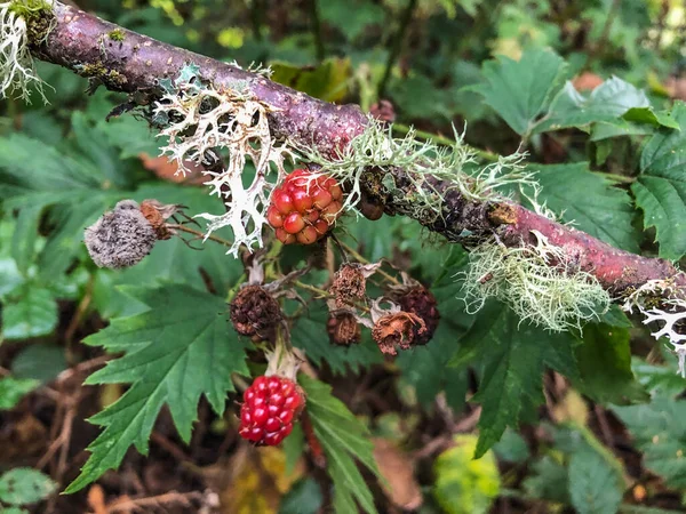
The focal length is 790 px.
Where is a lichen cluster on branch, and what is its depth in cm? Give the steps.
Position in the image: (218, 137)
Edge pixels: (182, 71), (260, 245)
Apparent span = sqrt((260 - 182)^2 + (245 - 71)^2) = 191 px
Actual span ≈ 3.4 cm
Depth = focal length * actual span / apparent span = 790 * 3.4 / 191 = 14.1 cm
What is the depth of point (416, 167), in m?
0.14
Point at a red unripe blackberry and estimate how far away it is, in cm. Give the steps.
Position in the image: (304, 207)
Edge pixels: (276, 233), (335, 181)
Apparent span = sqrt((335 - 276)^2 + (233 - 181)^2) = 79 px
Actual span ≈ 1.4 cm
Depth = focal length * actual span / apparent span = 790 * 1.4 / 79 = 14.0 cm
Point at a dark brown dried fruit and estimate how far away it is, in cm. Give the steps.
Position in the image: (421, 310)
Edge pixels: (413, 288), (430, 339)
Apparent span = sqrt((430 - 413)^2 + (339 - 288)^2) = 54 px
Actual span ≈ 1.1 cm
Depth = focal length * actual span / apparent span = 790 * 1.1 / 54 = 16.1 cm
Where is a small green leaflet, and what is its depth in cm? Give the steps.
Position in the image: (161, 369)
Edge pixels: (68, 492), (214, 296)
Apparent span = sqrt((214 - 68)^2 + (492 - 296)^2) = 244 px
Actual span ≈ 5.6 cm
Depth = focal length * actual span / apparent span = 790 * 5.6 / 244 = 18.1 cm
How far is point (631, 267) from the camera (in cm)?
14.8
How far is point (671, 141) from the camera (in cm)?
18.3
